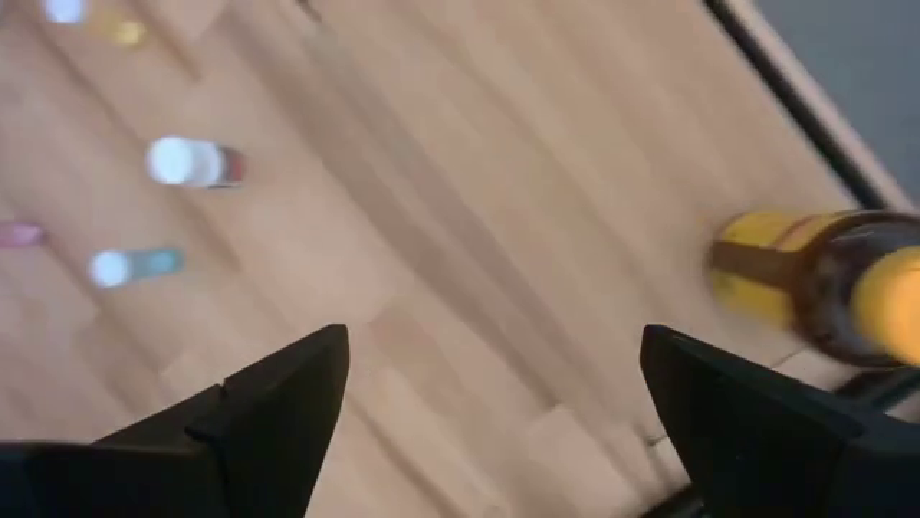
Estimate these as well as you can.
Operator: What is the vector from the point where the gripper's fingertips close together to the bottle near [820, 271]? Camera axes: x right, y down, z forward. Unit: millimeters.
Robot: (151, -15, 95)
